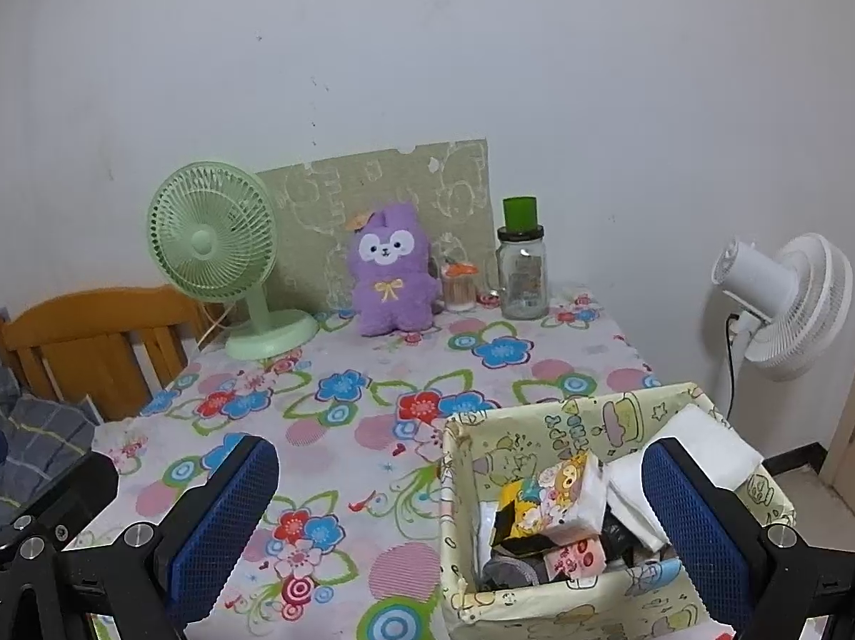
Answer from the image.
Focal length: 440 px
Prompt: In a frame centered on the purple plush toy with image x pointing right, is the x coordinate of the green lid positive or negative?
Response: positive

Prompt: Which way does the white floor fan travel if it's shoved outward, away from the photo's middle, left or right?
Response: right

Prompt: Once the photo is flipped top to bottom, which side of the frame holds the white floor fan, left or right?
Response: right

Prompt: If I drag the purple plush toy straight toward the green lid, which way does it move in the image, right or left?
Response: right

